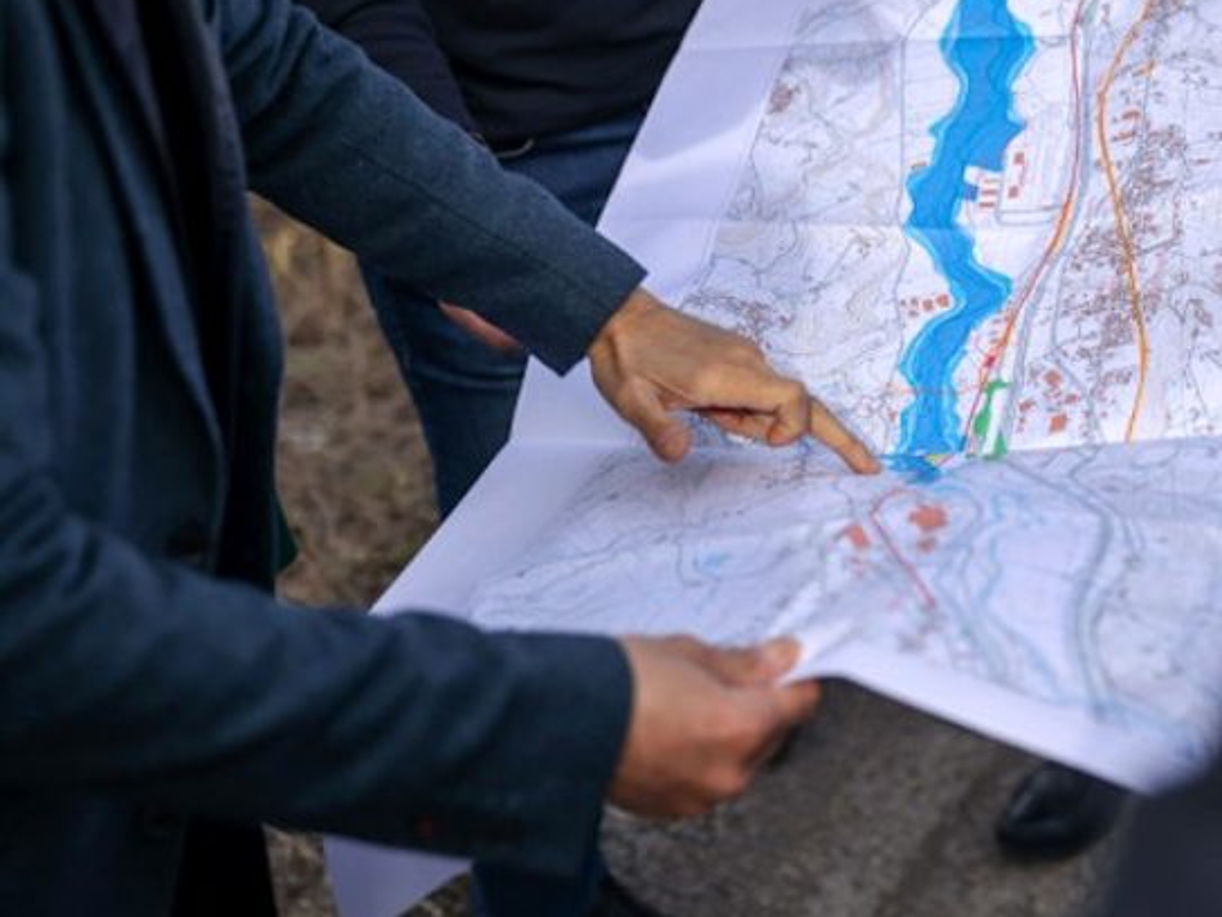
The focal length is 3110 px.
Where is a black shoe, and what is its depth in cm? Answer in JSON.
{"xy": [1056, 814], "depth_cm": 316.5}
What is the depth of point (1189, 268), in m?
2.277
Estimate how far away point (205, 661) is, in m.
1.763
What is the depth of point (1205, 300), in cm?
224.9
